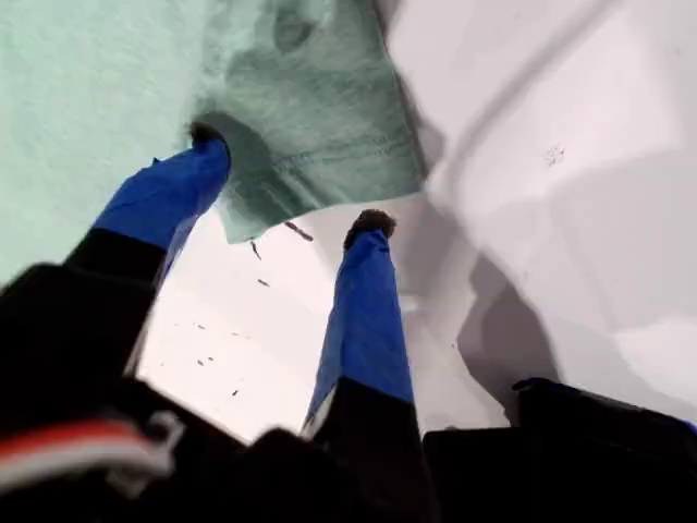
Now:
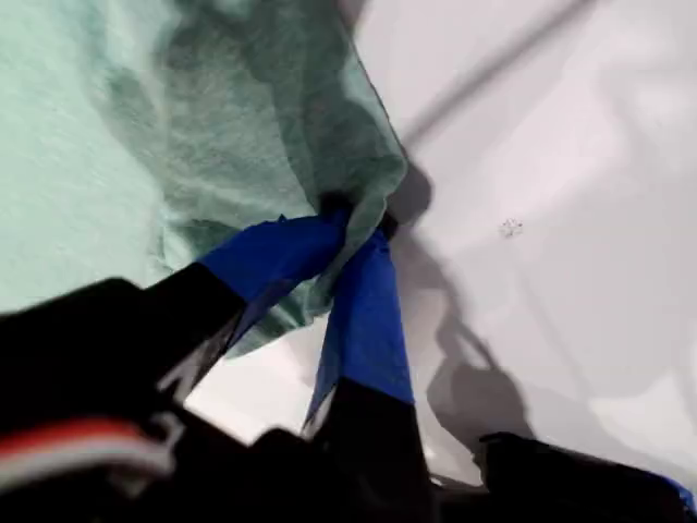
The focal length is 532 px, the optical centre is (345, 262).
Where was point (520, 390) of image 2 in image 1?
[546, 334]
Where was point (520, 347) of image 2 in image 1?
[550, 285]
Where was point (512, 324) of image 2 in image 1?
[544, 260]
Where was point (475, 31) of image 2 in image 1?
out of view
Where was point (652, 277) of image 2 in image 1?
out of view
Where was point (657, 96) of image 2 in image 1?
out of view
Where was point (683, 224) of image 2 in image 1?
out of view
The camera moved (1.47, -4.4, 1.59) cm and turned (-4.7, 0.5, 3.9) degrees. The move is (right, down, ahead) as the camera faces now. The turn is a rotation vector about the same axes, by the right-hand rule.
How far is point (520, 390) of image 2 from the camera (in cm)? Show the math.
Same point in image 1: (546, 334)
Lens distortion: small
Corrected for the turn = (546, 334) rotated by (4.7, -0.5, -3.9) degrees = (542, 276)
Parallax in y = 276 − 390 = -114 px
Pixels from centre = 276 − 262 = 14 px
Depth = (focal length × move down − pixels from centre × move ahead) ÷ parallax = (532 × (-4.4) − 14 × 1.59) ÷ (-114) = (-2340.8 − 22.26) ÷ (-114) = -2363.06 ÷ (-114) = 20.7 cm
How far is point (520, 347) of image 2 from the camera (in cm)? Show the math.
Same point in image 1: (550, 285)
Lens distortion: small
Corrected for the turn = (550, 285) rotated by (4.7, -0.5, -3.9) degrees = (544, 228)
Parallax in y = 228 − 347 = -119 px
Pixels from centre = 228 − 262 = -34 px
Depth = (focal length × move down − pixels from centre × move ahead) ÷ parallax = (532 × (-4.4) − (-34) × 1.59) ÷ (-119) = (-2340.8 − (-54.06)) ÷ (-119) = -2286.74 ÷ (-119) = 19.2 cm
